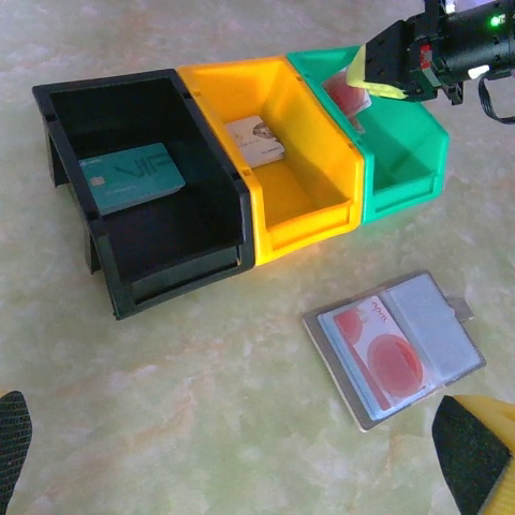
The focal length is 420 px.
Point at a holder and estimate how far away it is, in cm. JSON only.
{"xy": [438, 326], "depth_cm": 39.2}
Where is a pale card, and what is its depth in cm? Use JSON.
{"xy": [256, 142], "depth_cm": 43.8}
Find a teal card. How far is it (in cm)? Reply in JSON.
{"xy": [131, 177], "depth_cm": 37.9}
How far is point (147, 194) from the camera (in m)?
0.376
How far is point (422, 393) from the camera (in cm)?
35.4
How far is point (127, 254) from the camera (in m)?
0.351
